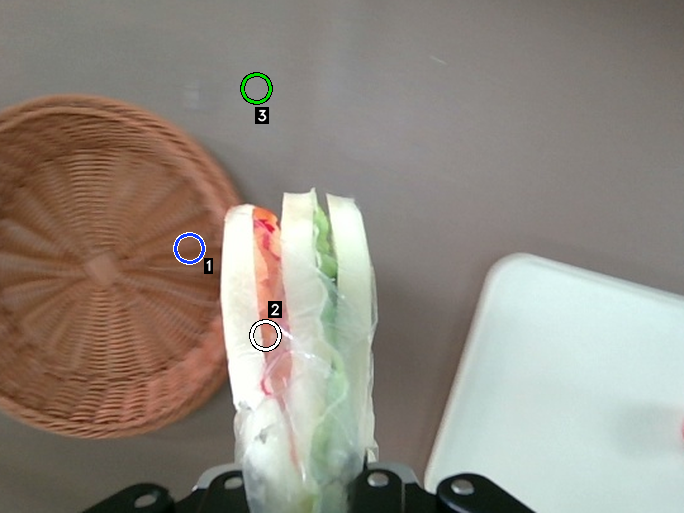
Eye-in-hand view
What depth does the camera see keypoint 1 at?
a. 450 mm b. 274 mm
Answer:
a. 450 mm
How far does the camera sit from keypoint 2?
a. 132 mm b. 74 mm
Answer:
a. 132 mm
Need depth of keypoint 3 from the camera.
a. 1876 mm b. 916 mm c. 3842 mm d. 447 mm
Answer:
d. 447 mm
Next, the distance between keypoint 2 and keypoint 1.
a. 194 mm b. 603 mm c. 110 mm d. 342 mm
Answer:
d. 342 mm
